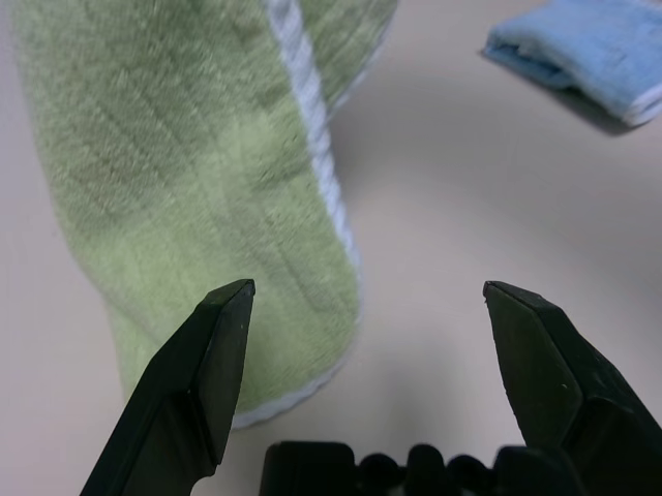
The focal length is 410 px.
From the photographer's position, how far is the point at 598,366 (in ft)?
0.263

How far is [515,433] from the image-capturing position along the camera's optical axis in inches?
7.36

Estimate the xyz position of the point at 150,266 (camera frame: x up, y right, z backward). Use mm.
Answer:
(-7, -89, -200)

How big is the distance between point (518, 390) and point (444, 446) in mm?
100

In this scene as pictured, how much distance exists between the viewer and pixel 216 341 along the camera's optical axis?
0.284ft

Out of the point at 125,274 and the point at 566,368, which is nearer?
the point at 566,368

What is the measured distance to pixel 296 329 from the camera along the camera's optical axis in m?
0.204

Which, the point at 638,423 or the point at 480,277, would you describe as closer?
the point at 638,423

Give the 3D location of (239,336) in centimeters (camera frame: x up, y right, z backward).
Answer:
(-2.2, -2.4, -10.6)

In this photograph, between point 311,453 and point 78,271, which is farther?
point 78,271

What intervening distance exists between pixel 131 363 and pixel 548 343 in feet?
0.627

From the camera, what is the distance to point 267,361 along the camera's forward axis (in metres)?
0.197

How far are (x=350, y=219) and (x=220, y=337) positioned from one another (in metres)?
0.190

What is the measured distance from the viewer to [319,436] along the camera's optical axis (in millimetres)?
184

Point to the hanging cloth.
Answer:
(198, 196)

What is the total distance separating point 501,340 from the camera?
0.110 meters

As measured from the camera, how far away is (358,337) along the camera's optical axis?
21.5 centimetres

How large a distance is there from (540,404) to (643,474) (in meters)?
0.023
